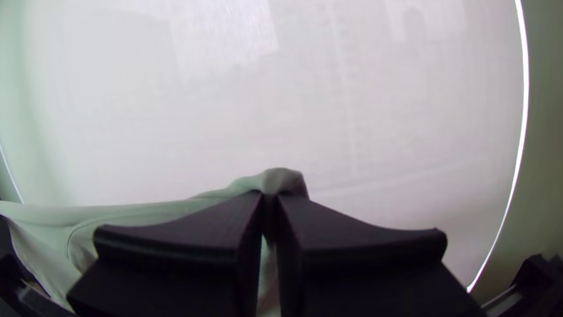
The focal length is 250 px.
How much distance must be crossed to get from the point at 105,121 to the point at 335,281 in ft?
1.844

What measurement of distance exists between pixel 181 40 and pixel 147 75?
9.7 centimetres

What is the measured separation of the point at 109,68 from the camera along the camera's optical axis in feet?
1.269

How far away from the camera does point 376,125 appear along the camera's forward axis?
1.347ft

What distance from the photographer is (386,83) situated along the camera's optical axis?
380 millimetres

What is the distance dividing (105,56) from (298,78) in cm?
39.8

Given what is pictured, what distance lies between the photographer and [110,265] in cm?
3.8

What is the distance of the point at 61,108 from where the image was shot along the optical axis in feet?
1.396

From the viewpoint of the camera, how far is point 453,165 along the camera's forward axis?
1.425 ft

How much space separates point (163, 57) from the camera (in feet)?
1.239

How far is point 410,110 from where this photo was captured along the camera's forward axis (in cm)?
39.6

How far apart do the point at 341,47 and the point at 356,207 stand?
30.7cm

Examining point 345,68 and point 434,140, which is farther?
point 434,140

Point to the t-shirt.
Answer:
(143,213)

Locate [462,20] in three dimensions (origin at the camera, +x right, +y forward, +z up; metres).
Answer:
(0.353, 0.317, 0.248)

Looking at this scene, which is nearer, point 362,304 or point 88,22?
point 362,304

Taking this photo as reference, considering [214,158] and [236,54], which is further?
[214,158]

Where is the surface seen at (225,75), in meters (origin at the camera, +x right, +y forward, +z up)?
(-0.093, 0.388, 0.139)
